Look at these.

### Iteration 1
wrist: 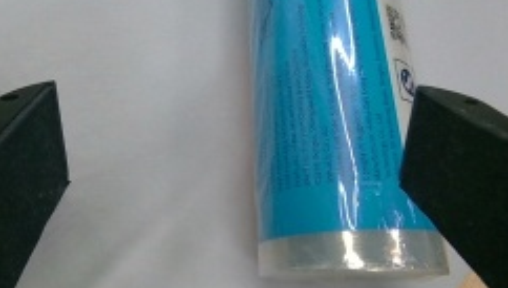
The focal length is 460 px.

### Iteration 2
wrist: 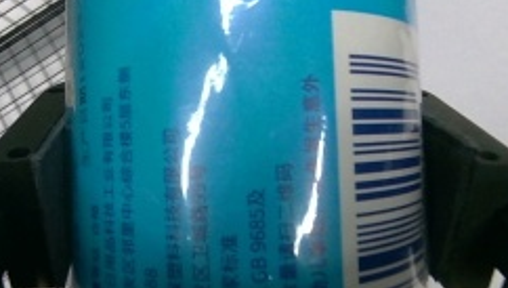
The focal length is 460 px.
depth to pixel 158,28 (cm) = 6.5
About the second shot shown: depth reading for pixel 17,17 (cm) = 26.4
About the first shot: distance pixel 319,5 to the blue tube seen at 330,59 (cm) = 2.2
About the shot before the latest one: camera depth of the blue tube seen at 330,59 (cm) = 15.5
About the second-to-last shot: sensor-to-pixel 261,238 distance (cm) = 15.8
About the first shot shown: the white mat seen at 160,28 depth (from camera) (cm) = 20.8
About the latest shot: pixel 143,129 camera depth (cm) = 6.6
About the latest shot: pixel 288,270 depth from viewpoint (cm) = 6.6
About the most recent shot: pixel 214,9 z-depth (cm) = 6.4
